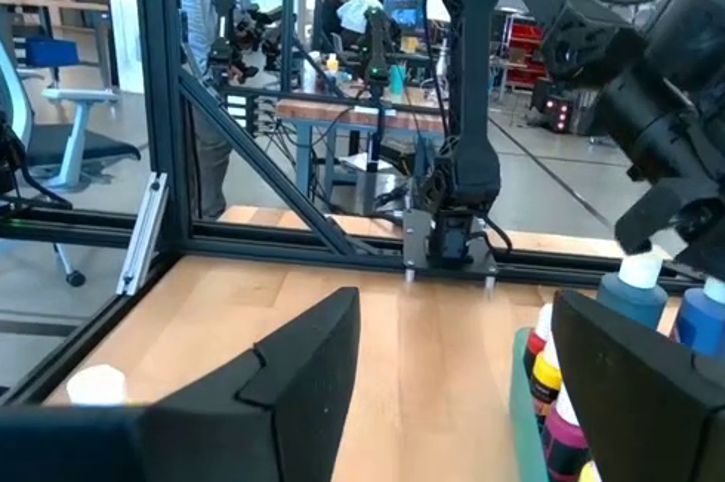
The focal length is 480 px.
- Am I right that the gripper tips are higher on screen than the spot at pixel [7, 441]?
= yes
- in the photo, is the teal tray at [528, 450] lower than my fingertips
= yes
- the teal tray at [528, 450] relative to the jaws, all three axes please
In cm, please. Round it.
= 7 right, 21 down, 17 forward
